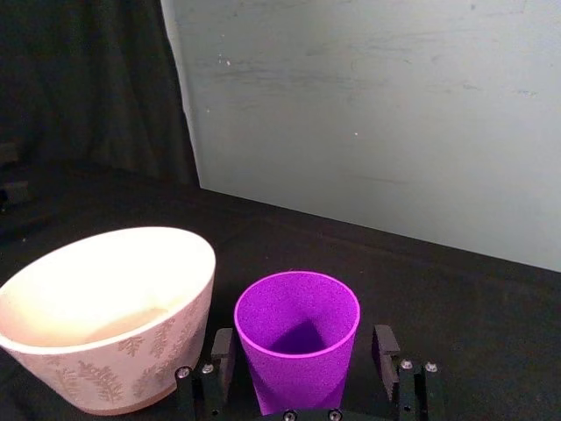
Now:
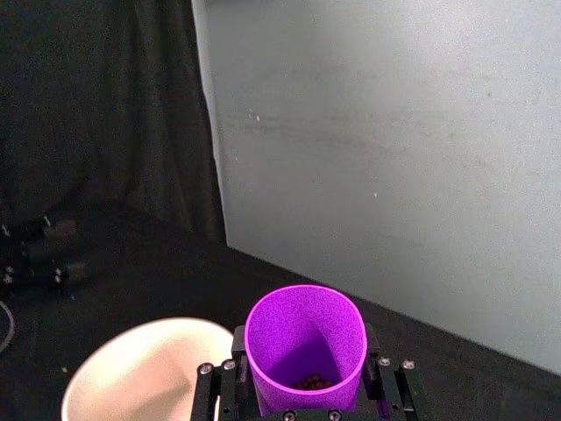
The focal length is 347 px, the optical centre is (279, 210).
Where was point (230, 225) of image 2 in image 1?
[206, 187]
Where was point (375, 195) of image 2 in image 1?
[356, 134]
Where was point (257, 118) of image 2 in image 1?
[227, 63]
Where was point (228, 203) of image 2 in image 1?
[202, 163]
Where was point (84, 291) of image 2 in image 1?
[35, 234]
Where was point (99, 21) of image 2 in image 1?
out of view
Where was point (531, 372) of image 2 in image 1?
[532, 272]
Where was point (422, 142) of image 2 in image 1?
[404, 70]
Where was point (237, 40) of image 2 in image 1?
out of view
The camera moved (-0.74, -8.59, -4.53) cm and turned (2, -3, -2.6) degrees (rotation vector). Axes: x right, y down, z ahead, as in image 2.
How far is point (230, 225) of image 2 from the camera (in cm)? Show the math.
Same point in image 1: (206, 187)
Lens distortion: small
Without the rotation = (206, 187) rotated by (-2, 3, 2.6) degrees = (226, 196)
Parallax in y = 196 − 225 = -29 px
Pixels from centre = 196 − 210 = -14 px
Depth = (focal length × move down − pixels from centre × move ahead) ÷ parallax = (347 × (-8.59) − (-14) × (-4.53)) ÷ (-29) = (-2980.73 − 63.42) ÷ (-29) = -3044.15 ÷ (-29) = 105.0 cm
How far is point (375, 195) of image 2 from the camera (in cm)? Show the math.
Same point in image 1: (356, 134)
Lens distortion: small
Without the rotation = (356, 134) rotated by (-2, 3, 2.6) degrees = (378, 150)
Parallax in y = 150 − 195 = -45 px
Pixels from centre = 150 − 210 = -60 px
Depth = (focal length × move down − pixels from centre × move ahead) ÷ parallax = (347 × (-8.59) − (-60) × (-4.53)) ÷ (-45) = (-2980.73 − 271.8) ÷ (-45) = -3252.53 ÷ (-45) = 72.3 cm
